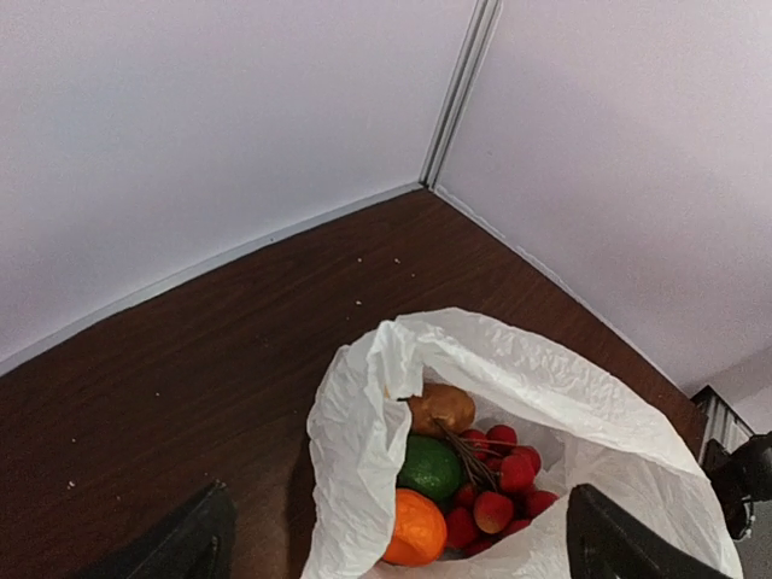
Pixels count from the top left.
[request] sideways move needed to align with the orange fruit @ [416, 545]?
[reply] 1.4 cm to the right.
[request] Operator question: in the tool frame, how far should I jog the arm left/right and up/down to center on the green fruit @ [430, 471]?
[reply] 2.7 cm to the right; 19.3 cm down.
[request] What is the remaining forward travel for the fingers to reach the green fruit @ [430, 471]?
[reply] 18.7 cm.
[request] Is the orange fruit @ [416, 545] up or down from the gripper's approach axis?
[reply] Down.
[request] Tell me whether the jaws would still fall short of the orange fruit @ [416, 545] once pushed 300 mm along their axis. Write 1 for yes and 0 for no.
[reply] 0
